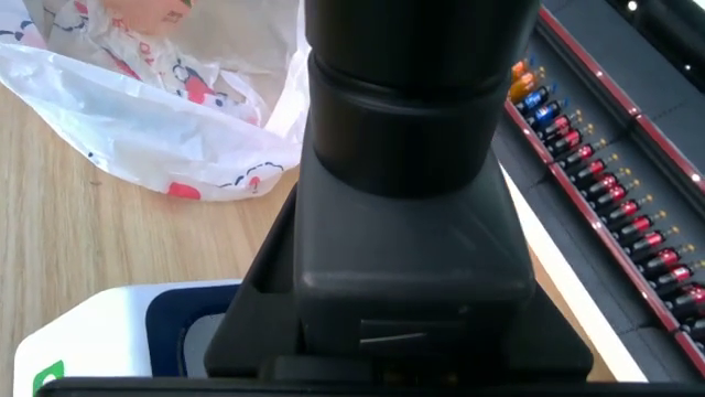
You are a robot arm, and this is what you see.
| lens-to-bag seen at (165, 110) distance | 0.20 meters |
| range to the surface at (586, 141) | 1.56 meters |
| camera depth of the surface at (678, 245) | 1.37 meters |
| viewer distance to the surface at (52, 293) | 0.15 meters |
| the surface at (582, 137) vs the surface at (133, 371) nearer | the surface at (133, 371) |
